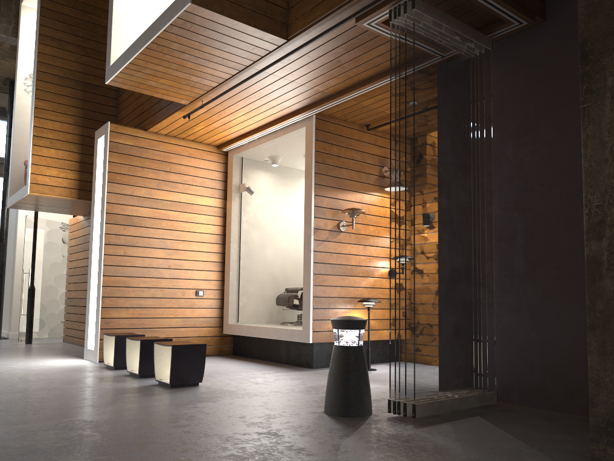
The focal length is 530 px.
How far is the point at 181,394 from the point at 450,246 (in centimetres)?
251

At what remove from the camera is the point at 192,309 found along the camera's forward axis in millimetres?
7452

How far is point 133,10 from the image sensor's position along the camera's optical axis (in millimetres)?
5877

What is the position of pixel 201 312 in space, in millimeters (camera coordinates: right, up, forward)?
(-1490, -1165, 7536)

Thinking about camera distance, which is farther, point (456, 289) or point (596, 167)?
point (456, 289)

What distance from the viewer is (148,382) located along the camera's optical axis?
5.06m

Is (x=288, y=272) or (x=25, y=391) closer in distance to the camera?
(x=25, y=391)

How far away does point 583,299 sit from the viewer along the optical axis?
3.90 metres

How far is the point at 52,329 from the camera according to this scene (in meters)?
10.4

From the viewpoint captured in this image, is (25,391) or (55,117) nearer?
(25,391)

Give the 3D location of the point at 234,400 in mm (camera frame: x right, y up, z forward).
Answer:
(-581, -1361, 4229)

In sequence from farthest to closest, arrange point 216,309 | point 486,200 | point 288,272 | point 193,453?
point 288,272 → point 216,309 → point 486,200 → point 193,453

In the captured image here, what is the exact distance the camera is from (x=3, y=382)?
4.93 metres

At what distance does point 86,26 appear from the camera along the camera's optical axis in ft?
26.7

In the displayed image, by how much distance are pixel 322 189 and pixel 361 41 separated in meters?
2.07

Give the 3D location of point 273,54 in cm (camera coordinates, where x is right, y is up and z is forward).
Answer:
(-31, 162, 501)

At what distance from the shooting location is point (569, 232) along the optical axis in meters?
4.04

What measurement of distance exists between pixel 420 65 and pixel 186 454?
2.99 metres

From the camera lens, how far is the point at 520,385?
4.21 metres

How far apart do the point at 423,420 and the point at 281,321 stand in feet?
15.5

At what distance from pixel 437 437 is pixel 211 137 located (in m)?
5.51

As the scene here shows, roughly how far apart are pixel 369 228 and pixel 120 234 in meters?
3.22

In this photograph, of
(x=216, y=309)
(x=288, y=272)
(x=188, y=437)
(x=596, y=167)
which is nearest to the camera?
(x=596, y=167)
